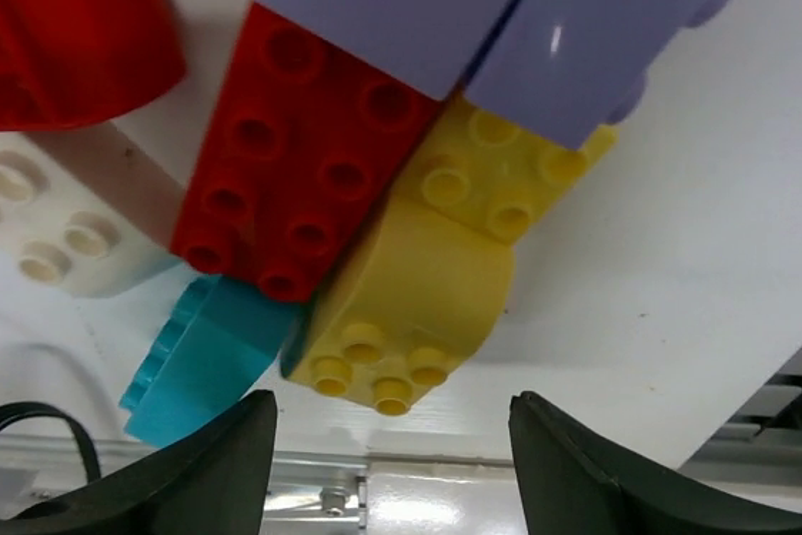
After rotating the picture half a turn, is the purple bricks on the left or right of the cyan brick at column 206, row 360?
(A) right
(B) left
B
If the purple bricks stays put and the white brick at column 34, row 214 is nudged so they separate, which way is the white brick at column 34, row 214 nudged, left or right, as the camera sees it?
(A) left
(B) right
A
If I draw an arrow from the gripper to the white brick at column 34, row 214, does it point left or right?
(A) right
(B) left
B
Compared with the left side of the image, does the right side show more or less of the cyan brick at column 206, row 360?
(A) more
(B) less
B
